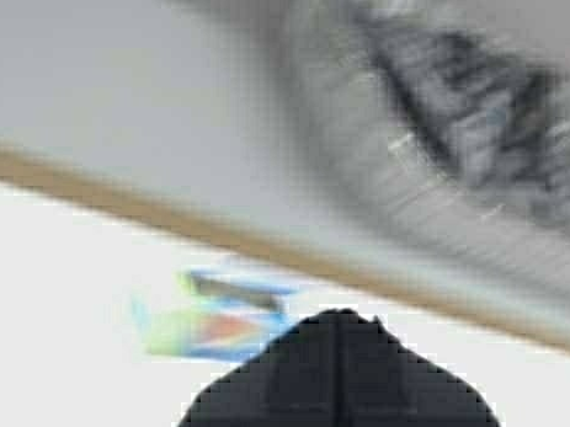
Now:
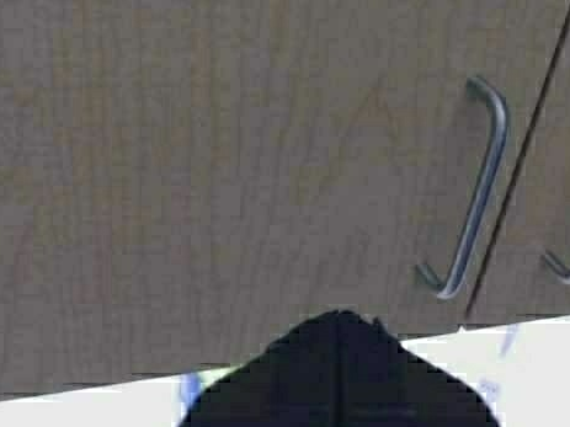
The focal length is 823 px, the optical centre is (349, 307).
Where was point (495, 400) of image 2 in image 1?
out of view
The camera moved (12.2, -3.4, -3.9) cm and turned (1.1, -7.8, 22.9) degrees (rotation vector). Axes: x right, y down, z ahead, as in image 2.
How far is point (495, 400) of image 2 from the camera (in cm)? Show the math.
In image 1: out of view, so can't triangulate
Depth ≈ 85.0 cm
